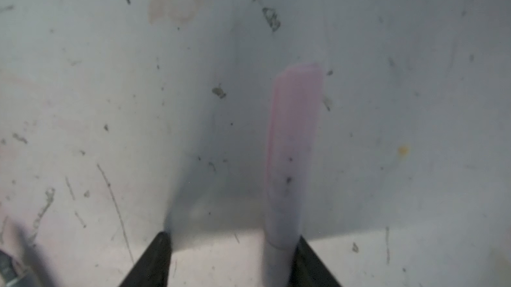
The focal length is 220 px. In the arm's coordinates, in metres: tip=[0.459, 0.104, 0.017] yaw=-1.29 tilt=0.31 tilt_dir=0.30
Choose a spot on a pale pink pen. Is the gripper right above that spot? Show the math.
Pale pink pen: at (291, 148)
Where the gripper would land: (222, 236)
Gap right in the picture ≈ 0.029 m
Gap up in the picture ≈ 0.039 m
Picture right, in the arm's axes = (cos(yaw), sin(yaw)) = (cos(-1.29), sin(-1.29)) = (0.277, -0.961)
Picture up, in the arm's axes = (-sin(yaw), cos(yaw)) = (0.961, 0.277)
Move = gap right × picture right + gap up × picture up = 0.029 × (0.277, -0.961) + 0.039 × (0.961, 0.277) = (0.046, -0.017) m
New position = tip + move = (0.459, 0.104) + (0.046, -0.017) = (0.505, 0.087) m
Distance to move = √(0.046² + (-0.017)²) = 0.049 m
Lined up (within 0.02 m)? 0.049 ≥ 0.02, so no
